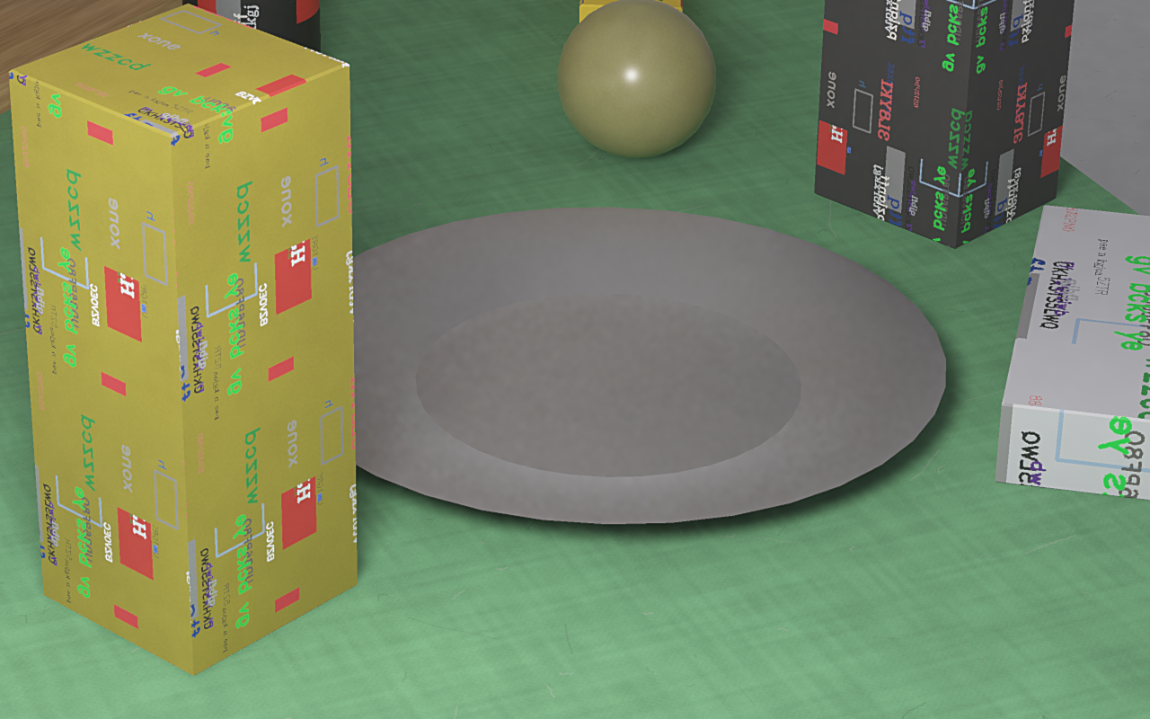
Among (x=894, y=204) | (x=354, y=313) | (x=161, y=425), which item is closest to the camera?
(x=161, y=425)

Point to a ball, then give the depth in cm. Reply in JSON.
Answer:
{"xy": [636, 78], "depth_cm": 137.4}

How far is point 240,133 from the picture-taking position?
1.00 m

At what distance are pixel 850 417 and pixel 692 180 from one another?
228 millimetres

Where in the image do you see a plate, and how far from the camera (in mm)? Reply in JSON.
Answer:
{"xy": [630, 366], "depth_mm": 1244}

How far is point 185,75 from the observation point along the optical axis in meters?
1.01

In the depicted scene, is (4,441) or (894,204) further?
(894,204)

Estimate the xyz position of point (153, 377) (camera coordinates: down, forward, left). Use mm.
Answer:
(6, 1021, 128)

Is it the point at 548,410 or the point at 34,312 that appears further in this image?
the point at 548,410

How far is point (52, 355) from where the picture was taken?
3.451 ft

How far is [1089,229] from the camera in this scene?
1.29 meters

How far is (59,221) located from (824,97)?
1.420 feet

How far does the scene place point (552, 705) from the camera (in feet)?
3.45

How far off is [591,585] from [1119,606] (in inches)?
6.87

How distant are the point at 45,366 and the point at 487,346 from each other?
0.24 metres

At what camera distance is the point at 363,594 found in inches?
43.62

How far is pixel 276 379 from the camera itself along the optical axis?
1.05 m

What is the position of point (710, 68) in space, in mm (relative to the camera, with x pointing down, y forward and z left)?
(-121, 1394, -56)

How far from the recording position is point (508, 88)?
4.854 feet
